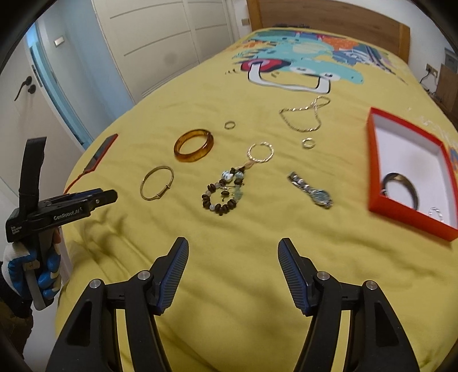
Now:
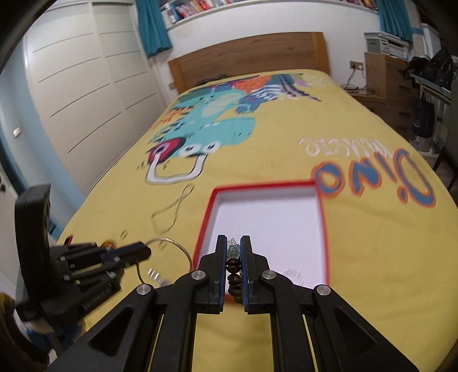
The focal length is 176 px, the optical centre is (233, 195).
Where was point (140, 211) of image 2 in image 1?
[253, 105]
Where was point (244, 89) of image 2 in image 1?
[332, 44]
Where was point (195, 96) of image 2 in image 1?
[276, 34]
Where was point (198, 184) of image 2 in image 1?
[334, 101]
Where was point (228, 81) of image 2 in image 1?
[314, 33]
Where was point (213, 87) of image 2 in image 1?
[297, 32]
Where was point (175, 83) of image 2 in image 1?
[250, 20]
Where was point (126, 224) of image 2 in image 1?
[232, 115]
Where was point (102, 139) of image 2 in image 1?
[165, 51]
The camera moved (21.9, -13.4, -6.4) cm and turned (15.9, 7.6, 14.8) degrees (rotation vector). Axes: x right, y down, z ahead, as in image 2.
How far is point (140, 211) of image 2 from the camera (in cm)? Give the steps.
Same point in image 1: (253, 105)
Lens distortion: too large to triangulate
Depth ≈ 44.1 cm
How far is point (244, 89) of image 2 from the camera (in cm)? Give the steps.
Same point in image 1: (332, 44)
Lens distortion: too large to triangulate
Depth ≈ 112.5 cm
